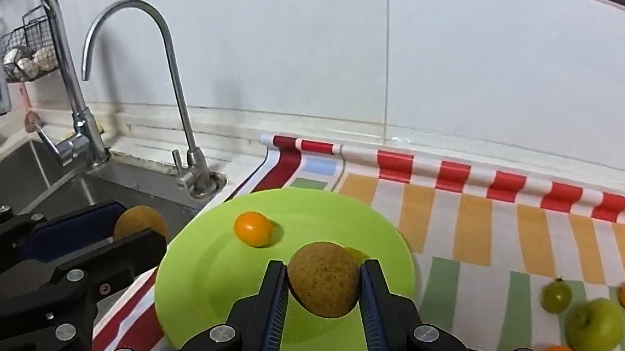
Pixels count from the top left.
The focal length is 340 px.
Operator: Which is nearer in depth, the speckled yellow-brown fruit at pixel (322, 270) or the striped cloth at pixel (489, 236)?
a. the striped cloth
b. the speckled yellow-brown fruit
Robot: b. the speckled yellow-brown fruit
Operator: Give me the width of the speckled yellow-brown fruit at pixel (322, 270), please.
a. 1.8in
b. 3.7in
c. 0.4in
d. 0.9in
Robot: d. 0.9in
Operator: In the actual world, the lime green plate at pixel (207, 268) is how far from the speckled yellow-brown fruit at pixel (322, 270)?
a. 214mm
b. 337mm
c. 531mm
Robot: a. 214mm
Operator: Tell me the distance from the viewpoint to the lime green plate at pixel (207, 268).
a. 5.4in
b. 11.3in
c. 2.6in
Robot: b. 11.3in
